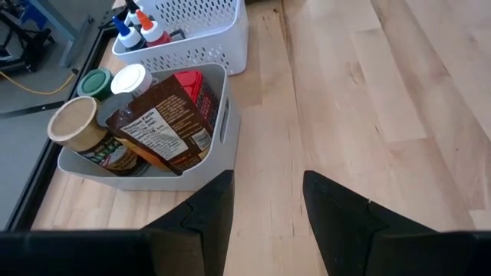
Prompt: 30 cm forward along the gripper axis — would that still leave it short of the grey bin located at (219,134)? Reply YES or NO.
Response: NO.

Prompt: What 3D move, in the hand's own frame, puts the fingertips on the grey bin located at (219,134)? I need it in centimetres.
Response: left: 4.0, down: 2.6 and forward: 14.4

